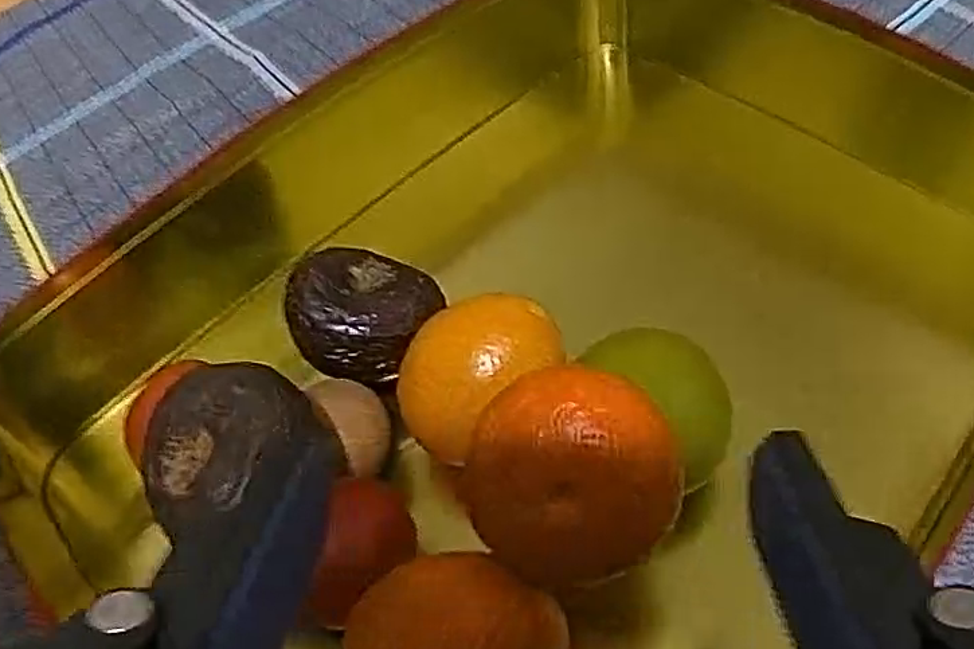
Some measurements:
If I nudge the orange at (575, 468) closer to the red tomato at (366, 523), which way does it travel in the photo, left or right? left
Which sits closer to the frame's right border: the red tomato at (366, 523) or the orange at (575, 468)? the orange
